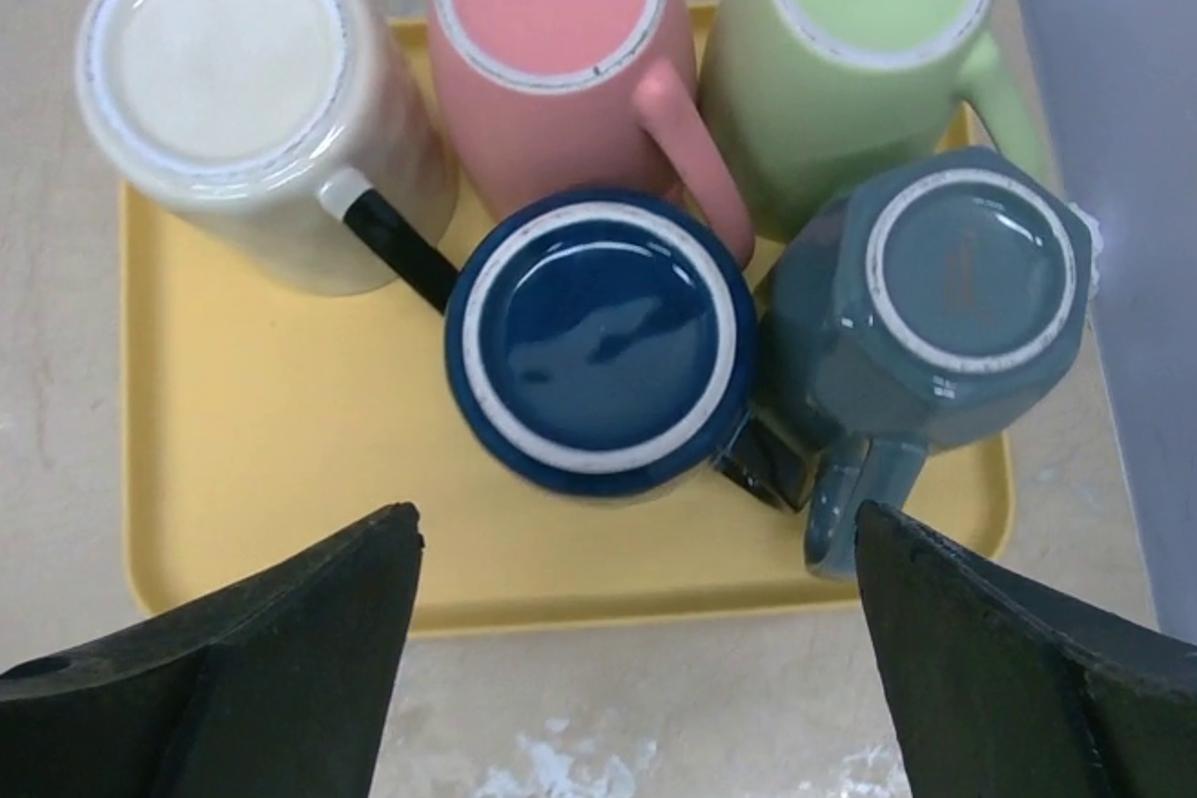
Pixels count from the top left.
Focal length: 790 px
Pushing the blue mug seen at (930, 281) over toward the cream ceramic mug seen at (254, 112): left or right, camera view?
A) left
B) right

A

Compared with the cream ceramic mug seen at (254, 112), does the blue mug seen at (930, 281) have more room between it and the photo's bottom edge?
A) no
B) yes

A

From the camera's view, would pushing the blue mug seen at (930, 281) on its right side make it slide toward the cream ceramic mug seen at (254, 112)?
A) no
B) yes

B

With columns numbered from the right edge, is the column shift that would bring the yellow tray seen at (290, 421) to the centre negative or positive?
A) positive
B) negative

B

